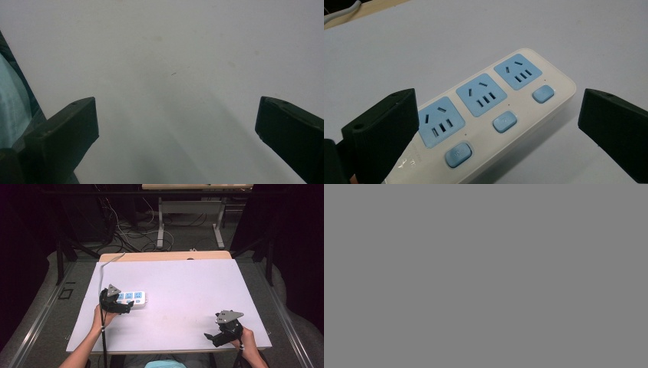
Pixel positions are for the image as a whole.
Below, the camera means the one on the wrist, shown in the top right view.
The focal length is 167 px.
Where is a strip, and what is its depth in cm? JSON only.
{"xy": [492, 111], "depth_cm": 13.4}
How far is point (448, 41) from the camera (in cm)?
22.9
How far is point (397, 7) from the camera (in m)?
0.284
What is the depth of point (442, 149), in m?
0.120
